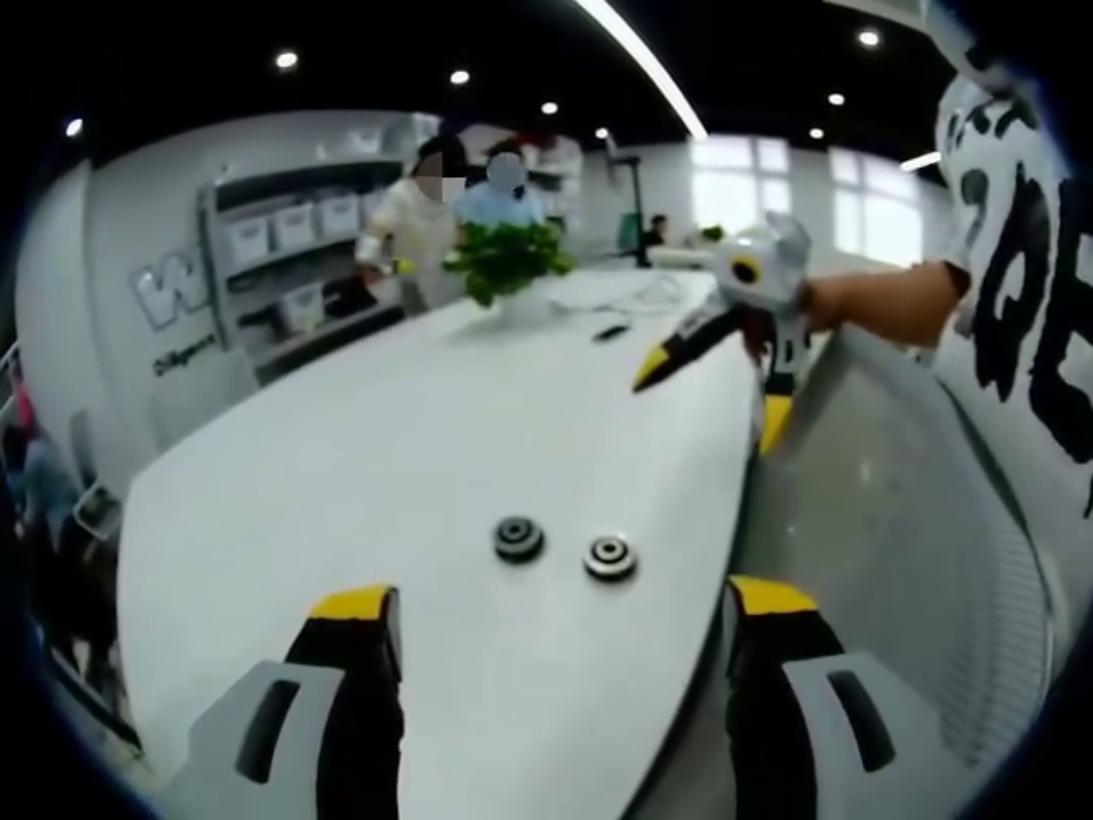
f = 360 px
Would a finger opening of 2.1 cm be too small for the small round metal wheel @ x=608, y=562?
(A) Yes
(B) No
(A)
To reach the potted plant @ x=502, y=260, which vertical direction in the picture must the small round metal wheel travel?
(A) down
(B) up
(B)
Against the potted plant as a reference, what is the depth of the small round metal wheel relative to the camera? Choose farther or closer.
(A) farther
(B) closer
(B)
